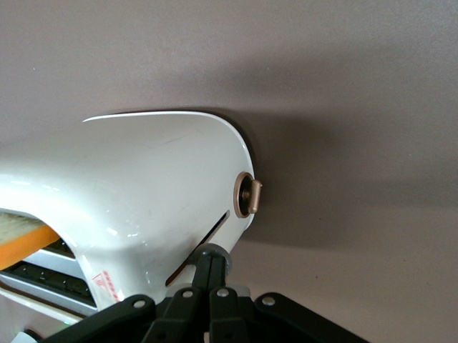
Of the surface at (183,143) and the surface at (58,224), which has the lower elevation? the surface at (183,143)
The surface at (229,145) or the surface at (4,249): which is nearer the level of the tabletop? the surface at (229,145)
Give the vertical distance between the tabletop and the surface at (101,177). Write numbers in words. fourteen centimetres
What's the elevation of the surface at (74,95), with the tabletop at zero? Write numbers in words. zero centimetres
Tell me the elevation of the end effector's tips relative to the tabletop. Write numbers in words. thirteen centimetres
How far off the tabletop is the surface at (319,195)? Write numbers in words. zero centimetres
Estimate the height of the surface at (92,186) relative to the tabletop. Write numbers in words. fifteen centimetres
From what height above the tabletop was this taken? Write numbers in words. twenty-four centimetres
